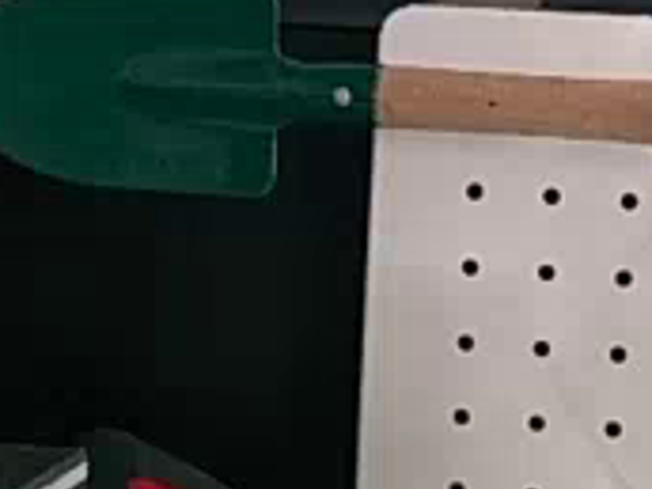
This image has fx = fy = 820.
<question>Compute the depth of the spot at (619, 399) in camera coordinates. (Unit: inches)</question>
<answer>11.9</answer>
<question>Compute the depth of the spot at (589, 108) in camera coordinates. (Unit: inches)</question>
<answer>8.2</answer>
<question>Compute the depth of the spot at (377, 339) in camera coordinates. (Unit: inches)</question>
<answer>12.8</answer>
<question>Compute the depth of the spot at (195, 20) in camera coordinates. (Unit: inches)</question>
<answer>9.5</answer>
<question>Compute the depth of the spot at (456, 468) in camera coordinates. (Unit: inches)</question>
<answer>12.7</answer>
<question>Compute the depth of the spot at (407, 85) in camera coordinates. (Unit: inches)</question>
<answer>8.8</answer>
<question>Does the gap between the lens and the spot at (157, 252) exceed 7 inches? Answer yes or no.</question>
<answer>Yes</answer>
